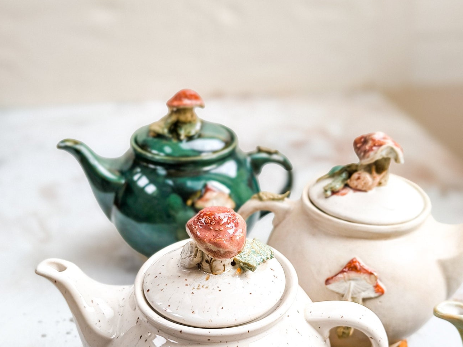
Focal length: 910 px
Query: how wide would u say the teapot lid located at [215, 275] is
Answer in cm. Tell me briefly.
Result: I'd say 9.0 centimeters.
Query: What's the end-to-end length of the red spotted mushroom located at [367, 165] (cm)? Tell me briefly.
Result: That's around 6.9 centimeters.
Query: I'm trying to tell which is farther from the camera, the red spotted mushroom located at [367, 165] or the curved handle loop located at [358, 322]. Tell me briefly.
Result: the red spotted mushroom
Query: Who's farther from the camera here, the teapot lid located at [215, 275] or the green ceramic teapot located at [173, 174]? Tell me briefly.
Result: It's the green ceramic teapot.
